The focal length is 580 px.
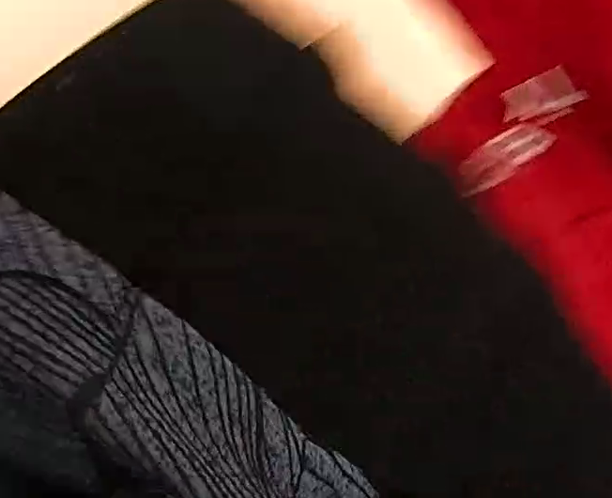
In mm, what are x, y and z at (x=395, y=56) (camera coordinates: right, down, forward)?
(49, -112, 320)

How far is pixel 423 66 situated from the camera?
33.9 centimetres

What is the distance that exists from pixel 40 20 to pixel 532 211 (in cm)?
33.1

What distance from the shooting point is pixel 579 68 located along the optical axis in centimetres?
38.5

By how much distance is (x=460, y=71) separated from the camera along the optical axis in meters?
0.367

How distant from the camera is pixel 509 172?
41.2 cm

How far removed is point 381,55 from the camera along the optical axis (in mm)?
310

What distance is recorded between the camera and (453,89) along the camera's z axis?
0.356 metres

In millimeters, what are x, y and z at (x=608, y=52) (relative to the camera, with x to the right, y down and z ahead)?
(214, -155, 368)

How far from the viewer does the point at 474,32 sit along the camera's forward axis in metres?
0.399

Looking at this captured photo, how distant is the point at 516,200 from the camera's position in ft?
1.270

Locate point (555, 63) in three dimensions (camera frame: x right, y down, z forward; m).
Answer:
(0.180, -0.147, 0.392)

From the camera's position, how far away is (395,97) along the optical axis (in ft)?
1.010

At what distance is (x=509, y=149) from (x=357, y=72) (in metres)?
0.184
